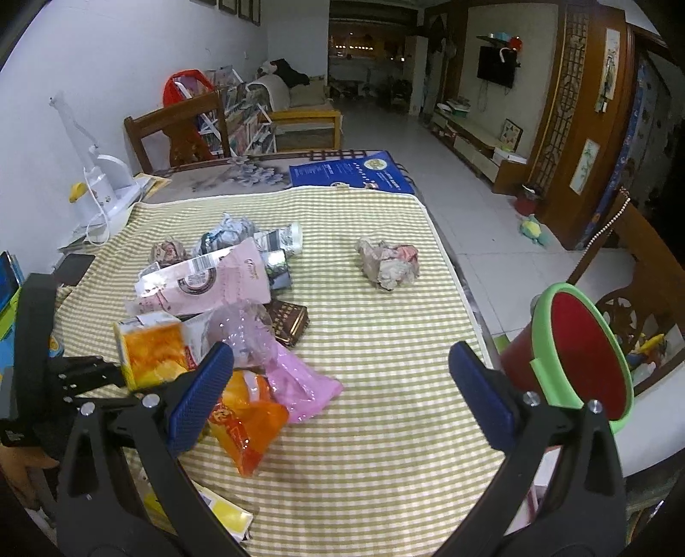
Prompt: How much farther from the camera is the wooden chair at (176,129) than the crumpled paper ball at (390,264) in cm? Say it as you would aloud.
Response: forty-four centimetres

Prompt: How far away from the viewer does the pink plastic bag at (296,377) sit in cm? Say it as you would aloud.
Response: twenty-three centimetres

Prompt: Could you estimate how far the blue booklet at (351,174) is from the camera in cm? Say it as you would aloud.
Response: fifty-eight centimetres

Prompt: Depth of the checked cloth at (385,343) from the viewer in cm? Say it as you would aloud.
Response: thirty centimetres

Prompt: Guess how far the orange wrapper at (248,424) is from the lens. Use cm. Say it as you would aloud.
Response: sixteen centimetres

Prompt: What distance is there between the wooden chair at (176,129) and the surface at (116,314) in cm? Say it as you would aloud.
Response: eighty centimetres

